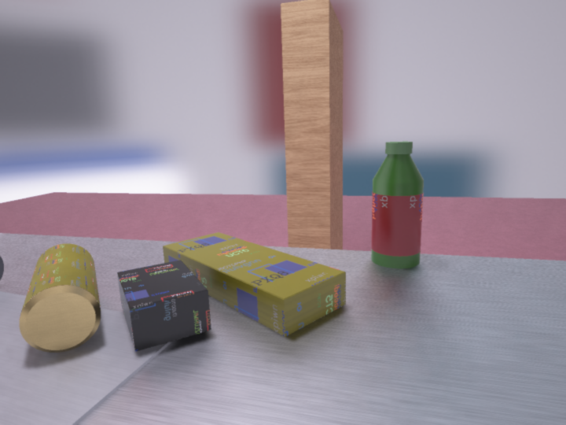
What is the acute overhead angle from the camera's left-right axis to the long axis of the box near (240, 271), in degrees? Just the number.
47
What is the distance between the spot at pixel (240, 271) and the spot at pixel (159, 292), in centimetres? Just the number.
7.9
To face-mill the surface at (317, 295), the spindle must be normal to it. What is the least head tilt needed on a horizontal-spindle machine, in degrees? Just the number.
0
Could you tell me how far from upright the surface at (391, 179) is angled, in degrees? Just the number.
29
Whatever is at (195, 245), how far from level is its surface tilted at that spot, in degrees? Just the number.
0
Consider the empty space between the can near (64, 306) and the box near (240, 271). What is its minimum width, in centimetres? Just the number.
7.4
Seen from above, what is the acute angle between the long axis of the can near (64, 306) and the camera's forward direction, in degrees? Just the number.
28
